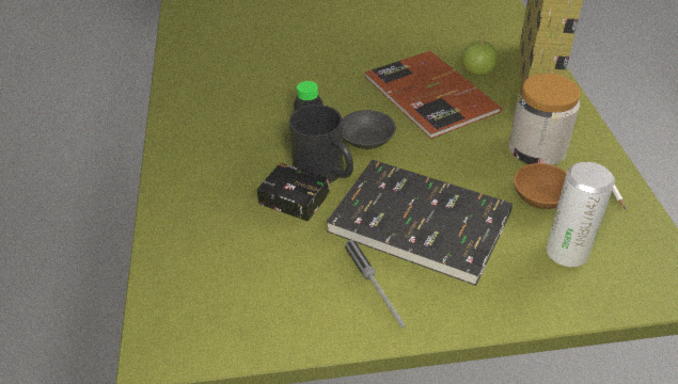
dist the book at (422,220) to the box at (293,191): 177 millimeters.
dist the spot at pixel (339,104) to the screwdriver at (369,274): 376 millimeters.
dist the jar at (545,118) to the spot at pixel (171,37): 715 millimeters.
